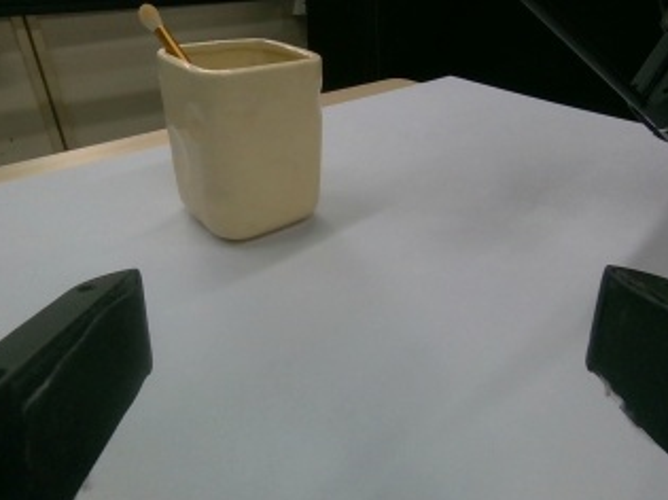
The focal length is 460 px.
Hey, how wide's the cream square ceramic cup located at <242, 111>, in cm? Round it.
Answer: Something like 10 cm.
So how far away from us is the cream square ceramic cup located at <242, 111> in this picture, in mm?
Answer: It's about 251 mm away.
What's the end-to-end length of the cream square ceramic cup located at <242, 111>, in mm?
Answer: Probably 135 mm.
